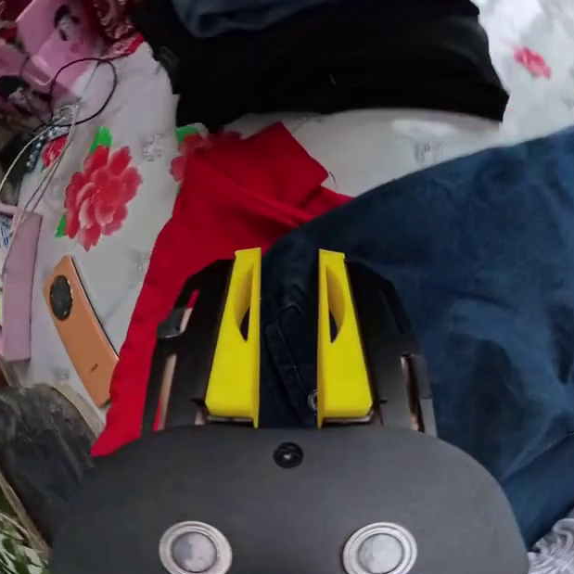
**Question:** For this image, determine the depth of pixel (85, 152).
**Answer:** The camera is 29.6 cm from pixel (85, 152).

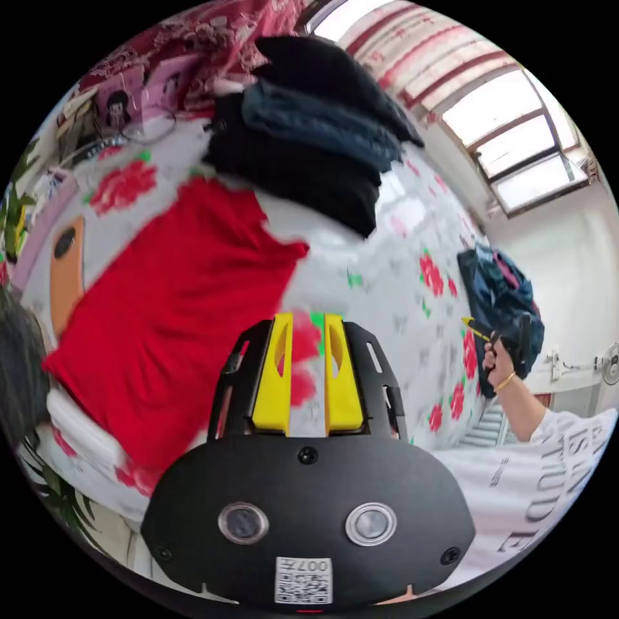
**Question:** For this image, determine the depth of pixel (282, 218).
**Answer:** The camera is 30.0 cm from pixel (282, 218).

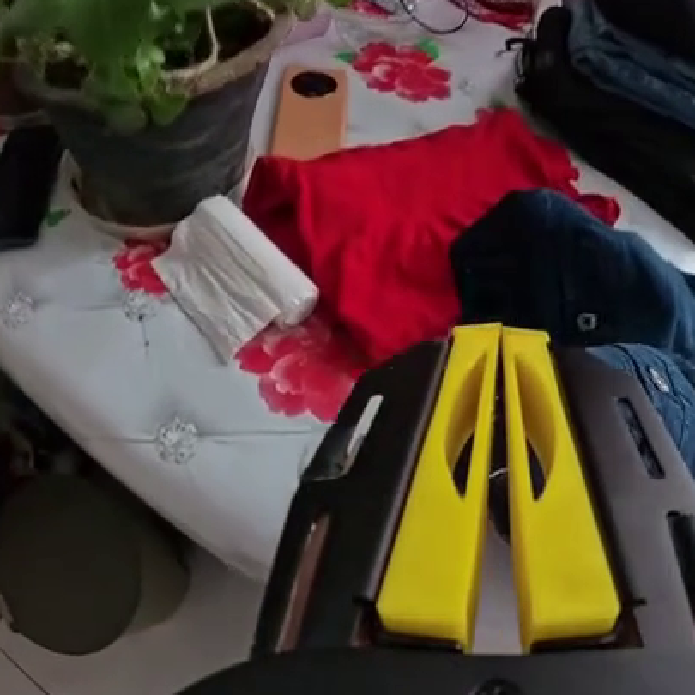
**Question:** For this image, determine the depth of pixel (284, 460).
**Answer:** The camera is 39.7 cm from pixel (284, 460).

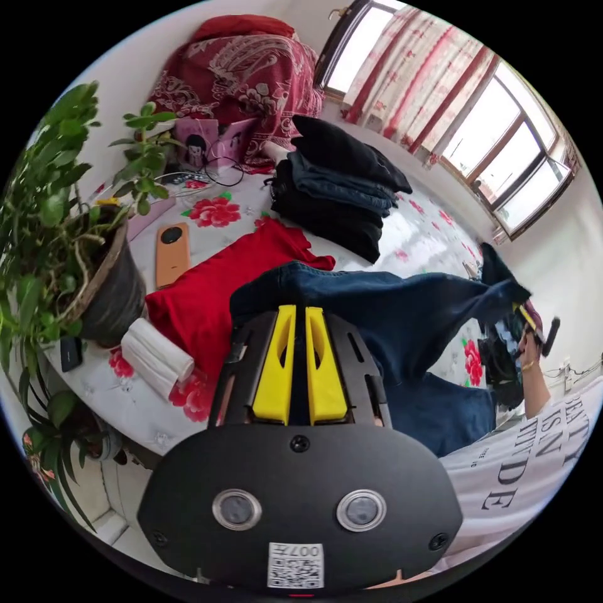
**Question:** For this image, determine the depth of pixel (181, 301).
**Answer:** The camera is 28.4 cm from pixel (181, 301).

